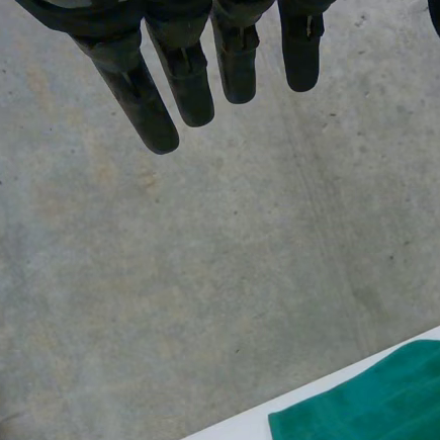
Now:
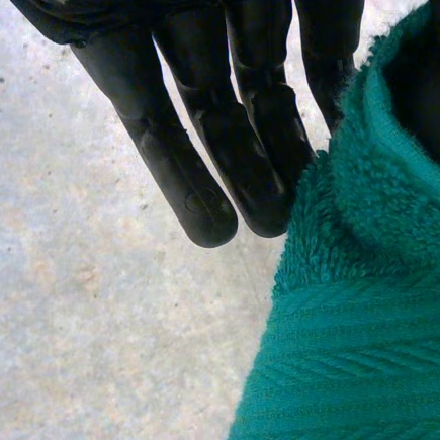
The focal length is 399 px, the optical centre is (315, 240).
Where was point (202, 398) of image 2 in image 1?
[261, 304]
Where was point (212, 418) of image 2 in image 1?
[271, 323]
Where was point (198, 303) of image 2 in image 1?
[256, 212]
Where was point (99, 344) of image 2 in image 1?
[162, 248]
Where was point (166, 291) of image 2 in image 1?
[225, 199]
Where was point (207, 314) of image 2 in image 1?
[265, 223]
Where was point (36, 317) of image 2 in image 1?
[102, 219]
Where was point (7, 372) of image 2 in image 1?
[79, 270]
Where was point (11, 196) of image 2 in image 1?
[71, 97]
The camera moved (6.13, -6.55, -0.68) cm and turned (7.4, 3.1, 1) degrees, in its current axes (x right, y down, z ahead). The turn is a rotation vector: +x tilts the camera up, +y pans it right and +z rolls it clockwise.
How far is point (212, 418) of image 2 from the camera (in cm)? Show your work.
Same point in image 1: (271, 323)
Lens distortion: small
Without the rotation = (271, 323) rotated by (-7.4, -3.1, -1) degrees = (249, 380)
Parallax in y = 380 − 418 = -38 px
Pixels from centre = 380 − 240 = 140 px
Depth = (focal length × move down − pixels from centre × move ahead) / parallax = (399 × (-6.55) − 140 × (-0.68)) / (-38) = (-2613.45 − (-95.2)) / (-38) = -2518.25 / (-38) = 66.3 cm
